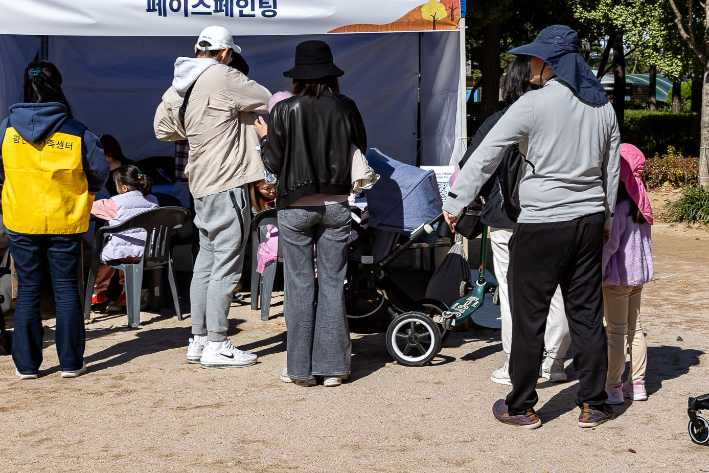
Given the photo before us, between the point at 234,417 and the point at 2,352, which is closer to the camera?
the point at 234,417

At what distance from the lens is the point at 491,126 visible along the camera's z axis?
5.84 metres

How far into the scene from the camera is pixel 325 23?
26.1 ft

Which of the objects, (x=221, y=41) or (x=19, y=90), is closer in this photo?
(x=221, y=41)

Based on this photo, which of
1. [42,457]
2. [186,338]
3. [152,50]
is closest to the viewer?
[42,457]

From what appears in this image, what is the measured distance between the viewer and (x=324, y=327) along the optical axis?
6.16 m

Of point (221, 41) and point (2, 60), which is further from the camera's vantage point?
point (2, 60)

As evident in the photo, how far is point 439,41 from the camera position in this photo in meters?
9.49

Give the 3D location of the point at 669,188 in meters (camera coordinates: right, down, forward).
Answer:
(4.82, -0.73, 16.92)

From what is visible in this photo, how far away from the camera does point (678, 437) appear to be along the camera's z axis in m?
5.14

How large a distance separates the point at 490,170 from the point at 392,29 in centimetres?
307

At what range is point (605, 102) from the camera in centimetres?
505

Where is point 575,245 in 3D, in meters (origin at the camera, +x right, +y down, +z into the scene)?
(1.00, 0.04, 5.03)

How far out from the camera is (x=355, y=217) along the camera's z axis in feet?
23.2

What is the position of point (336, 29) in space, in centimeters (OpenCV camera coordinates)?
(-13, -147, 800)

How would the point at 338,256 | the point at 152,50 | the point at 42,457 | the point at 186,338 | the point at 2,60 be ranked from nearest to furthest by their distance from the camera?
the point at 42,457 → the point at 338,256 → the point at 186,338 → the point at 2,60 → the point at 152,50

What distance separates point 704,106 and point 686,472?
35.8ft

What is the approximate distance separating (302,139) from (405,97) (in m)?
4.29

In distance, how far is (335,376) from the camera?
20.3ft

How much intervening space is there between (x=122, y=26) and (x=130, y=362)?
2.44 metres

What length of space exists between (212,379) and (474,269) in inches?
130

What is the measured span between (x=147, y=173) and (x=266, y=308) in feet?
8.45

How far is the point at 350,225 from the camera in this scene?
6503mm
